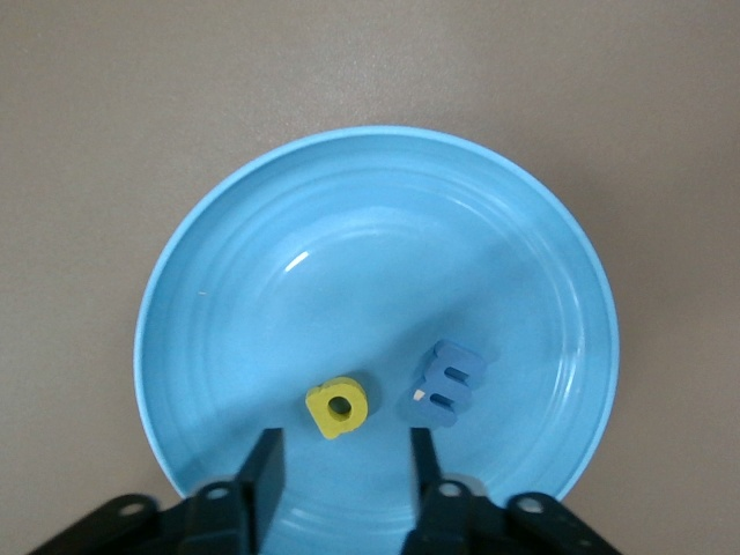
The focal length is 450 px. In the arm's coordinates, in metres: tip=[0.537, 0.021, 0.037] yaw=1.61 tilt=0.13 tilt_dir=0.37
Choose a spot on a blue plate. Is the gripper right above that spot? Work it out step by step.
Blue plate: at (361, 245)
Spot straight below the gripper: (346, 408)
Gap right in the image ≈ 0.009 m
Gap up in the image ≈ 0.070 m
Image right, in the arm's axes = (cos(yaw), sin(yaw)) = (cos(1.61), sin(1.61)) = (-0.039, 0.999)
Image up, in the arm's axes = (-sin(yaw), cos(yaw)) = (-0.999, -0.039)
Move = gap right · image right + gap up · image up = 0.009 · (-0.039, 0.999) + 0.070 · (-0.999, -0.039) = (-0.070, 0.006) m
Goal = tip + move = (0.537, 0.021) + (-0.070, 0.006) = (0.467, 0.027) m
Length of the move = √((-0.070)² + 0.006²) = 0.070 m
Lined up (within 0.02 m)? 0.070 ≥ 0.02, so no
